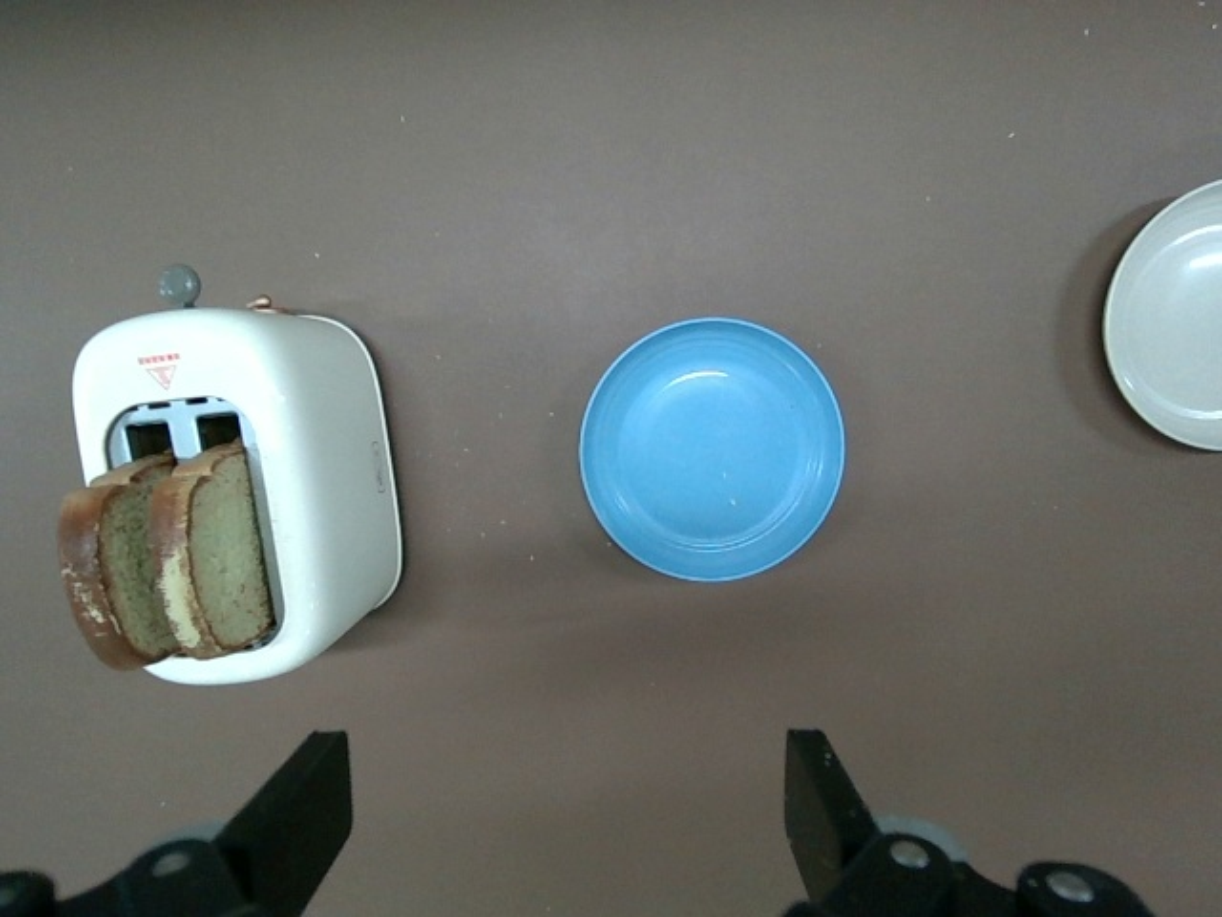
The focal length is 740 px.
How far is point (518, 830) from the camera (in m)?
0.62
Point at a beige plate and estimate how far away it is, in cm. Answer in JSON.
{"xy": [1175, 316], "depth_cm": 54.5}
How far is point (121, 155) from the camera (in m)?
0.56
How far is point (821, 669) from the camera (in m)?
0.60
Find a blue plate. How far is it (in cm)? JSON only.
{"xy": [711, 449], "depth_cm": 57.0}
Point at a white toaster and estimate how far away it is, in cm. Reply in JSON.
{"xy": [327, 440], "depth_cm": 46.1}
